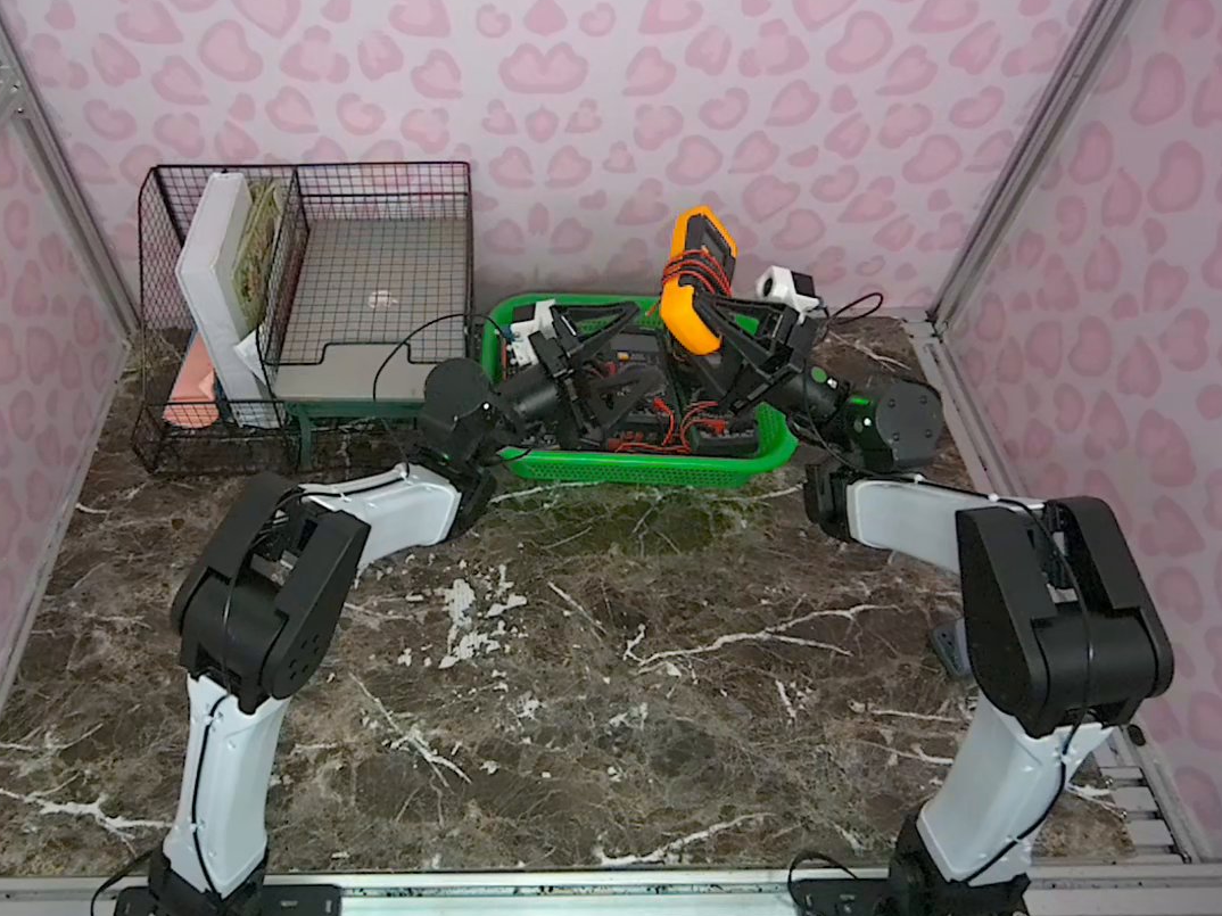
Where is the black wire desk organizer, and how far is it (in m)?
(292, 290), 1.053 m
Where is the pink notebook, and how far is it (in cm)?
(190, 405), 104.5 cm
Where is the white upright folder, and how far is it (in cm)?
(226, 270), 95.7 cm
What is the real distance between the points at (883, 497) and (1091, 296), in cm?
51.5
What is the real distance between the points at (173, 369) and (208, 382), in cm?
14.5
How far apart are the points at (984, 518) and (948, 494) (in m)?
0.105
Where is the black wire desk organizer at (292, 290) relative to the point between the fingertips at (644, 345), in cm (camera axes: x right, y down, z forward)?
-39.4, -8.0, 23.2
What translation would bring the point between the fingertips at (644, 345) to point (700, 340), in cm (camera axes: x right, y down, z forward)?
3.8, -0.1, -6.3
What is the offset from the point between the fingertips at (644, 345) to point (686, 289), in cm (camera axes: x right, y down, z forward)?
2.5, -4.5, -7.0
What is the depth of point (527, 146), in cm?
106.3
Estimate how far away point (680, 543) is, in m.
1.001
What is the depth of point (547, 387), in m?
0.791
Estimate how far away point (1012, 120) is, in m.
1.033
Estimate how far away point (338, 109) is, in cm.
102.0
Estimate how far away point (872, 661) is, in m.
0.909
